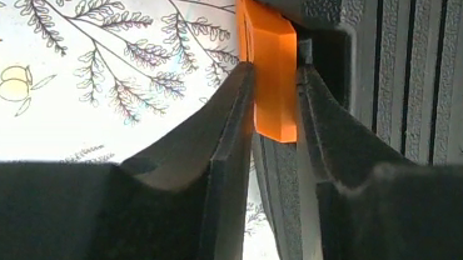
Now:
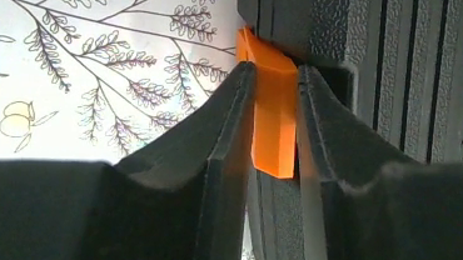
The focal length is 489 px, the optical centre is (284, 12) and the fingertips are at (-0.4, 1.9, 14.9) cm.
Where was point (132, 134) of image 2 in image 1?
[132, 95]
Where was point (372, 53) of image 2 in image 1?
[370, 13]
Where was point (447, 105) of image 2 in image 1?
[452, 63]
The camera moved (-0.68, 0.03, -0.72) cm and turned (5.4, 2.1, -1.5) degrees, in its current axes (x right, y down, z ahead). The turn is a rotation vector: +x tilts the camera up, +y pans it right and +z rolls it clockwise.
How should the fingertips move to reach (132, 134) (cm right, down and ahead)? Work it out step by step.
Match in image 1: (132, 95)
Lens distortion: small
Without the rotation = (132, 95) rotated by (-5.4, -2.1, 1.5) degrees = (106, 140)
Shift in x = 106 - 132 = -26 px
Pixels from centre = 106 - 284 = -178 px
Depth = (focal length · move right - pixels from centre · move ahead) / shift = (489 · (-0.68) - (-178) · (-0.72)) / (-26) = (-332.52 - 128.16) / (-26) = -460.68 / (-26) = 17.7 cm
Right of the camera = (x - centre x) · depth / focal length = (132 - 284) · 17.7 / 489 = -5.5 cm
Down from the camera = (y - centre y) · depth / focal length = (134 - 12) · 17.7 / 489 = 4.4 cm
From the fingertips = (right, down, depth) - fingertips = (-5.5, 4.4, 17.7) - (-0.4, 1.9, 14.9) = (-5.1, 2.5, 2.8) cm
Would closing now pinch that exact spot? no
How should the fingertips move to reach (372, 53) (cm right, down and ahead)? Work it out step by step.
Match in image 1: (370, 13)
Lens distortion: small
Without the rotation = (370, 13) rotated by (-5.4, -2.1, 1.5) degrees = (351, 61)
Shift in x = 351 - 372 = -21 px
Pixels from centre = 351 - 284 = 67 px
Depth = (focal length · move right - pixels from centre · move ahead) / shift = (489 · (-0.68) - 67 · (-0.72)) / (-21) = (-332.52 - (-48.24)) / (-21) = -284.28 / (-21) = 13.5 cm
Right of the camera = (x - centre x) · depth / focal length = (372 - 284) · 13.5 / 489 = 2.4 cm
Down from the camera = (y - centre y) · depth / focal length = (53 - 12) · 13.5 / 489 = 1.1 cm
From the fingertips = (right, down, depth) - fingertips = (2.4, 1.1, 13.5) - (-0.4, 1.9, 14.9) = (2.8, -0.8, -1.4) cm
Would closing now pinch that exact spot? maybe
